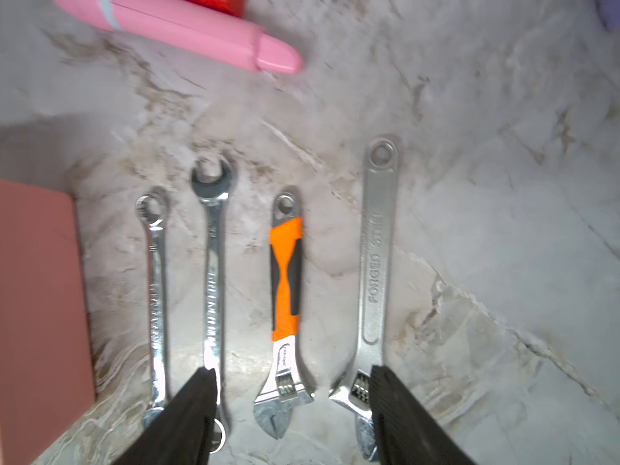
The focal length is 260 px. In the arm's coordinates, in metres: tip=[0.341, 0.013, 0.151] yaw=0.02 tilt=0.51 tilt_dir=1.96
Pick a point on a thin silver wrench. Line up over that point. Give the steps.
Thin silver wrench: pixel (151, 205)
Going straight down, the gripper lands at: (326, 293)
Offset right in the picture ≈ -0.172 m
Offset up in the picture ≈ 0.073 m
Picture right, in the arm's axes = (cos(yaw), sin(yaw)) = (cos(0.02), sin(0.02)) = (1.000, 0.020)
Picture up, in the arm's axes = (-sin(yaw), cos(yaw)) = (-0.020, 1.000)
Move = offset right × picture right + offset up × picture up = -0.172 × (1.000, 0.020) + 0.073 × (-0.020, 1.000) = (-0.173, 0.070) m
Target = tip + move = (0.341, 0.013) + (-0.173, 0.070) = (0.168, 0.083) m
Length of the move = √((-0.173)² + 0.070²) = 0.187 m
Lined up before moving (within 0.02 m)? 0.187 ≥ 0.02, so no
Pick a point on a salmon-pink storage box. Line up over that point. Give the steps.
Salmon-pink storage box: pixel (9, 351)
Going straight down, the gripper lands at: (326, 293)
Offset right in the picture ≈ -0.245 m
Offset up in the picture ≈ -0.040 m
Picture right, in the arm's axes = (cos(yaw), sin(yaw)) = (cos(0.02), sin(0.02)) = (1.000, 0.020)
Picture up, in the arm's axes = (-sin(yaw), cos(yaw)) = (-0.020, 1.000)
Move = offset right × picture right + offset up × picture up = -0.245 × (1.000, 0.020) + (-0.040) × (-0.020, 1.000) = (-0.244, -0.045) m
Target = tip + move = (0.341, 0.013) + (-0.244, -0.045) = (0.097, -0.032) m
Length of the move = √((-0.244)² + (-0.045)²) = 0.248 m
Lined up before moving (within 0.02 m)? 0.248 ≥ 0.02, so no
